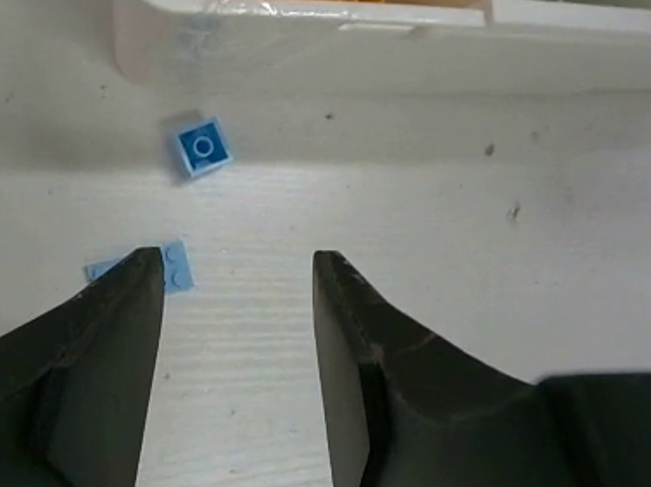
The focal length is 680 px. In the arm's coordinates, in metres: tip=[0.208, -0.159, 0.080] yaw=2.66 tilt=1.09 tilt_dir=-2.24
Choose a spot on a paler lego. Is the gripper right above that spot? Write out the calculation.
Paler lego: at (178, 266)
Spot straight below the gripper: (180, 278)
Offset right in the image ≈ -0.001 m
Offset up in the image ≈ 0.004 m
Image right, in the arm's axes = (cos(yaw), sin(yaw)) = (cos(2.66), sin(2.66)) = (-0.886, 0.463)
Image up, in the arm's axes = (-sin(yaw), cos(yaw)) = (-0.463, -0.886)
Move = offset right × image right + offset up × image up = -0.001 × (-0.886, 0.463) + 0.004 × (-0.463, -0.886) = (-0.001, -0.004) m
Target = tip + move = (0.208, -0.159) + (-0.001, -0.004) = (0.207, -0.163) m
Distance to move = √((-0.001)² + (-0.004)²) = 0.004 m
Lined up (within 0.02 m)? 0.004 < 0.02, so yes
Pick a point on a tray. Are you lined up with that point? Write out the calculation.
Tray: at (289, 52)
Spot straight below the gripper: (180, 278)
Offset right in the image ≈ 0.013 m
Offset up in the image ≈ 0.054 m
Image right, in the arm's axes = (cos(yaw), sin(yaw)) = (cos(2.66), sin(2.66)) = (-0.886, 0.463)
Image up, in the arm's axes = (-sin(yaw), cos(yaw)) = (-0.463, -0.886)
Move = offset right × image right + offset up × image up = 0.013 × (-0.886, 0.463) + 0.054 × (-0.463, -0.886) = (-0.037, -0.042) m
Target = tip + move = (0.208, -0.159) + (-0.037, -0.042) = (0.171, -0.201) m
Distance to move = √((-0.037)² + (-0.042)²) = 0.056 m
Lined up (within 0.02 m)? 0.056 ≥ 0.02, so no
